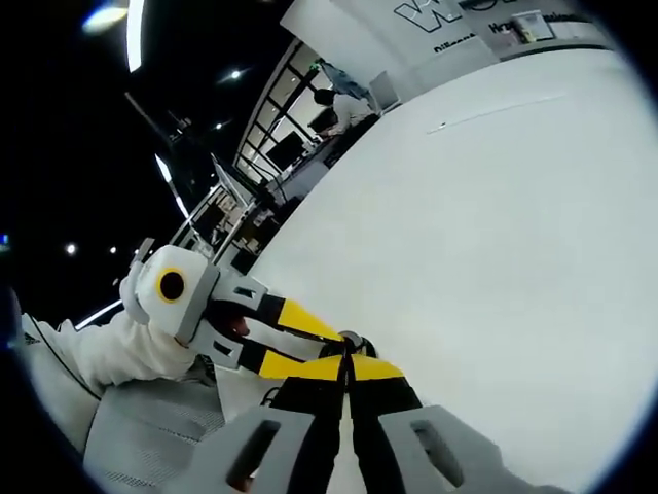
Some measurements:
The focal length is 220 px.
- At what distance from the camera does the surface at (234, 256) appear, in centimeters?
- 388.5 cm.
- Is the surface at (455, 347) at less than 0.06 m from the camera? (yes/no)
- No.
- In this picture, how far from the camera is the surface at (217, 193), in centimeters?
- 516.6 cm.
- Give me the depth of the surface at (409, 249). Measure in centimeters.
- 18.7 cm.
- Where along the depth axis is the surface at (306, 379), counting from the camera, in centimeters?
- 7.5 cm.
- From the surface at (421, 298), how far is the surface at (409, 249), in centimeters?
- 5.6 cm.
